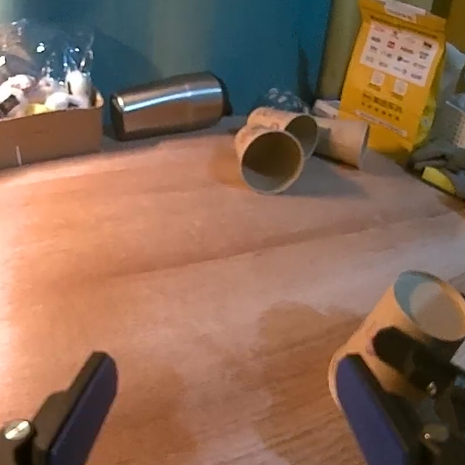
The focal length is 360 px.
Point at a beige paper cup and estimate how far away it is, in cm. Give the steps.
Location: (272, 157)
Edge pixels: (269, 127), (269, 193)
Size in pixels = 193 − 127 = 66 px
Real size ≈ 7.5 cm
Depth = focal length × real size ÷ size in pixels = 360 × 7.5 ÷ 66 = 40.9 cm
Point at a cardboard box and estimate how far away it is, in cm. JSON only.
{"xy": [21, 141], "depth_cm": 36.7}
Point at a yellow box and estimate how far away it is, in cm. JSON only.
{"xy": [392, 78], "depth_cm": 46.4}
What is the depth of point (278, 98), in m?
0.537
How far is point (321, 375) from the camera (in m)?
0.225
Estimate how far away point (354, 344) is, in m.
0.202
